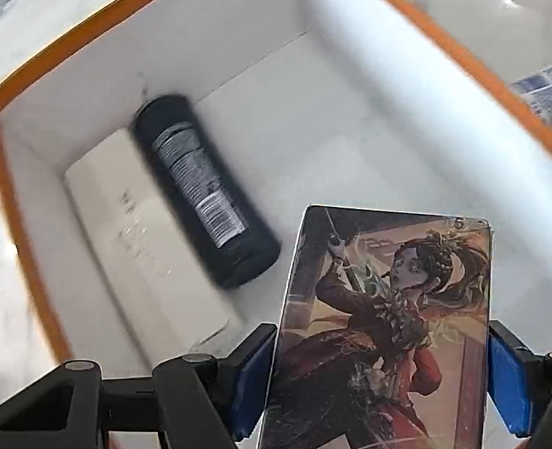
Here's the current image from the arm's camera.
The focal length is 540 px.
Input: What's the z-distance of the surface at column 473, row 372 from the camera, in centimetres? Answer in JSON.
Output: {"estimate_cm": 11.8}
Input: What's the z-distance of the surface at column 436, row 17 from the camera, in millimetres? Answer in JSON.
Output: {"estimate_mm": 364}
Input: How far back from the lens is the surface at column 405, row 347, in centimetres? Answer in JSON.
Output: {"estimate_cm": 12.6}
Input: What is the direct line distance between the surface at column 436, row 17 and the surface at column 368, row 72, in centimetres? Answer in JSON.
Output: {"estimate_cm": 8.9}
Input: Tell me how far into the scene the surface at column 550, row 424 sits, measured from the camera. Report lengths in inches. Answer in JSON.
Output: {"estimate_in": 2.8}
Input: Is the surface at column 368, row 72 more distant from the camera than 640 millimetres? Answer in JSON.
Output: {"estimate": false}
